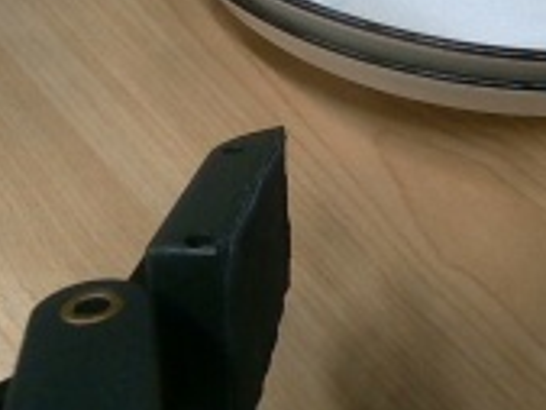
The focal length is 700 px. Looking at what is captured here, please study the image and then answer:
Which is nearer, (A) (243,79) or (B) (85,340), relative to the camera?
(B) (85,340)

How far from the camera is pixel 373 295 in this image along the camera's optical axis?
0.130 metres

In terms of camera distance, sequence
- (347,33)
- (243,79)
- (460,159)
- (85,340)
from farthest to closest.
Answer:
1. (243,79)
2. (460,159)
3. (347,33)
4. (85,340)

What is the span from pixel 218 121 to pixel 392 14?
46mm

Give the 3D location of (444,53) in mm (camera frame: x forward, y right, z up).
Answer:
(108, 27, 24)

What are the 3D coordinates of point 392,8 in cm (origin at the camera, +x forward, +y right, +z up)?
(15.5, 2.7, 4.5)

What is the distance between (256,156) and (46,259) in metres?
0.069

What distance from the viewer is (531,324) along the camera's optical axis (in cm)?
12.2

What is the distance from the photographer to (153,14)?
179mm

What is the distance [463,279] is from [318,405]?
35mm

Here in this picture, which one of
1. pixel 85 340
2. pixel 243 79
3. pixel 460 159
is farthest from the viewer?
pixel 243 79

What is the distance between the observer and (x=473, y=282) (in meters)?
0.128

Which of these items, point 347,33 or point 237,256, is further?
point 347,33

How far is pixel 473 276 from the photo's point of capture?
129 mm

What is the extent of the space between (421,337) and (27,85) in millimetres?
108

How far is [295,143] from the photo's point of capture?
0.151 m

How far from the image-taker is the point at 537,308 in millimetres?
123

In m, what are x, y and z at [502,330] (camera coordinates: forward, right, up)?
(0.122, 0.041, -0.022)

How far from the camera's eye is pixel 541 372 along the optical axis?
11.7 centimetres

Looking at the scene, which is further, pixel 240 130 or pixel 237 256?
pixel 240 130

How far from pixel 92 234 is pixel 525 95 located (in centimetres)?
8.8

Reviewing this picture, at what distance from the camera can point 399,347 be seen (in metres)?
0.124
